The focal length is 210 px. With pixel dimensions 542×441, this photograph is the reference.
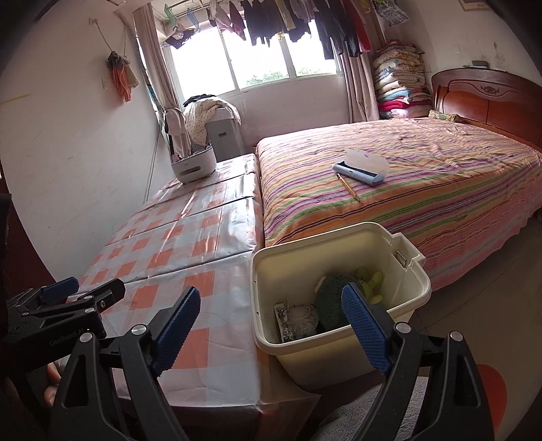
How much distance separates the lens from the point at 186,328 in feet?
0.30

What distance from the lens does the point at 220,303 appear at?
263mm

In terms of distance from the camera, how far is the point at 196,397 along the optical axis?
0.495 ft

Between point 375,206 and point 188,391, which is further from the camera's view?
point 375,206

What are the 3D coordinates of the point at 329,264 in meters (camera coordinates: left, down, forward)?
(-0.098, 0.056, 0.340)

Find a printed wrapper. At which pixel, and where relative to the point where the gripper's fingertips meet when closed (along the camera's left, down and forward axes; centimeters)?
(288, 319), offset (-3.0, 11.9, 21.4)

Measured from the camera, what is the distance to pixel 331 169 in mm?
554

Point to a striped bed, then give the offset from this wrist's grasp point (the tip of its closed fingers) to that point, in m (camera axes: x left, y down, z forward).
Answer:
[423,190], offset (-0.350, -0.129, 0.249)

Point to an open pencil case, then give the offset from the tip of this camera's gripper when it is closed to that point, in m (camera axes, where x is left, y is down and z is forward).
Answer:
[361,168], offset (-0.224, -0.192, 0.341)

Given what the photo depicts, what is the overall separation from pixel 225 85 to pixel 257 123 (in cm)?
72.7

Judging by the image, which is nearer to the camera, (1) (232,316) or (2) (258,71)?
(1) (232,316)

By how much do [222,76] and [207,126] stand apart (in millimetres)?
968

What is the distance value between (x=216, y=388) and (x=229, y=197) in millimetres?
515

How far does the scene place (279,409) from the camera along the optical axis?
0.16 metres

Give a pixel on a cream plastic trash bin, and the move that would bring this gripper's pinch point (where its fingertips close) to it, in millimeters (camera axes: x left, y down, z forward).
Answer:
(271, 271), offset (0, 30, 205)

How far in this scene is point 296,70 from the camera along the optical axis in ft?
7.35

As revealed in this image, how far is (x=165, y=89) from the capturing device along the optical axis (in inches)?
54.16

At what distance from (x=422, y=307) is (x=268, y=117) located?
2.71 metres

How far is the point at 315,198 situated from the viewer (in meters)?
0.44

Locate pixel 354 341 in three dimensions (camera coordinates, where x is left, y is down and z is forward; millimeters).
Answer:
(-98, 129, 205)

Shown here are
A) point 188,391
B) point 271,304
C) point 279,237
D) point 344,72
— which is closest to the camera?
point 188,391
